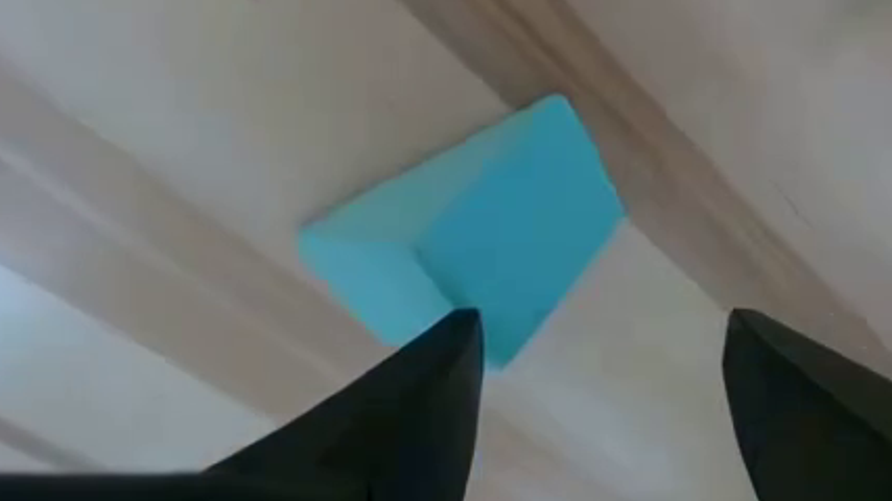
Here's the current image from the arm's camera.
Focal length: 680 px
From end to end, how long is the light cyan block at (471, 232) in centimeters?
I'd guess 5.3 centimetres.
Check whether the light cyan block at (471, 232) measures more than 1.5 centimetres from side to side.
Yes
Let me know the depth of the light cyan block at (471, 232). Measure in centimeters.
10.6 centimetres, roughly.
